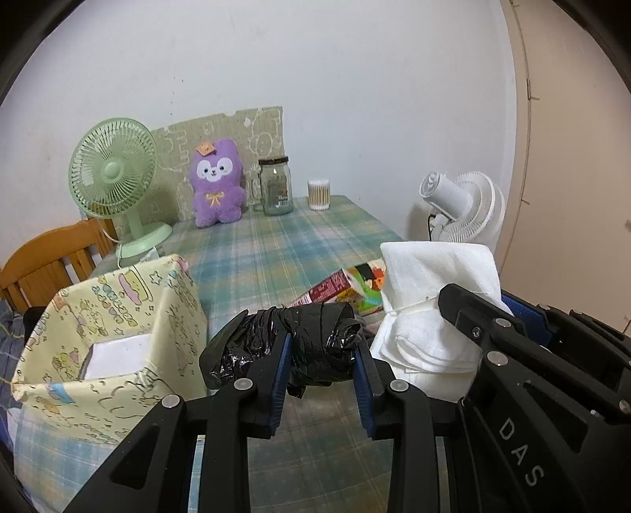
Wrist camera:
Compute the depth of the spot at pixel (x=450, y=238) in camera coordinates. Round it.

67 centimeters

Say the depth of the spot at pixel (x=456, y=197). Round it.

60 centimeters

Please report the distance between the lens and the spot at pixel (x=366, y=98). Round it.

57 centimeters

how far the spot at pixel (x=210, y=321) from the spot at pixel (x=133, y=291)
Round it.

10 centimeters

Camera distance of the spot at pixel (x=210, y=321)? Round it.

28 centimeters

